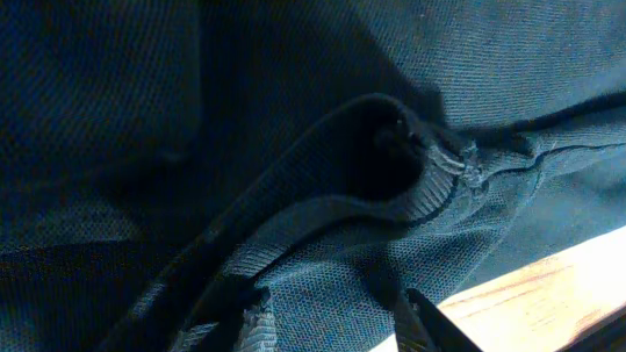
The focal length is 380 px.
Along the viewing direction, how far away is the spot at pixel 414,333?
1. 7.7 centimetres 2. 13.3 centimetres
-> 1.
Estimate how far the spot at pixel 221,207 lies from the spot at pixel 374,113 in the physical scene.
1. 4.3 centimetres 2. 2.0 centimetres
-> 1.
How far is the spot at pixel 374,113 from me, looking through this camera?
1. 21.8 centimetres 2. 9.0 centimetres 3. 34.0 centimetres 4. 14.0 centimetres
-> 2.
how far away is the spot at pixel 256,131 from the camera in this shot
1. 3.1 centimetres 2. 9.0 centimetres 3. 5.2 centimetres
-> 2.
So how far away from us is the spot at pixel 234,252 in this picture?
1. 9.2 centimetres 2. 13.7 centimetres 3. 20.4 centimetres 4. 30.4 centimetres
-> 1.
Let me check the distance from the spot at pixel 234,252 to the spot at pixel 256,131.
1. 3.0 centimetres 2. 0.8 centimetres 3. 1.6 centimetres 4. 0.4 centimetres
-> 1.
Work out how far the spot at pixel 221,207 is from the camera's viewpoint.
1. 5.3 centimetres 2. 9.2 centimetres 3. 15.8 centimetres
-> 2.
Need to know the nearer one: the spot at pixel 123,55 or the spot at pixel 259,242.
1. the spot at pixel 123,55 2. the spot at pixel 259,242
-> 1.
